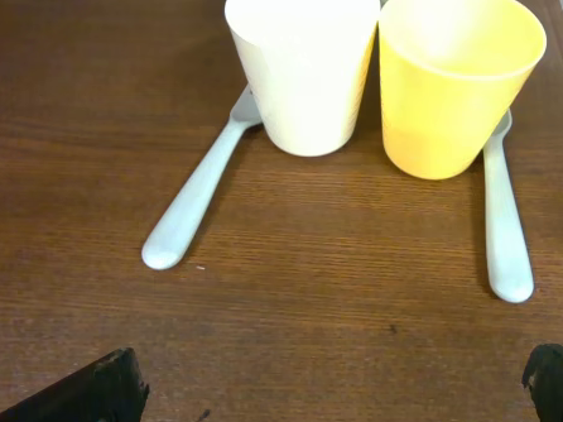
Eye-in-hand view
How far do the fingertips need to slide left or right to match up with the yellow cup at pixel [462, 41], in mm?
66 millimetres right
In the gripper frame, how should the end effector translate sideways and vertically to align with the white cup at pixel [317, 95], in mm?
12 millimetres left, then 39 millimetres up
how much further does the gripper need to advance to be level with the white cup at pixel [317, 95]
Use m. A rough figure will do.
0.14 metres
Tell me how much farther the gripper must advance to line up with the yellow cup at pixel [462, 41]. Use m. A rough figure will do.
0.17 metres
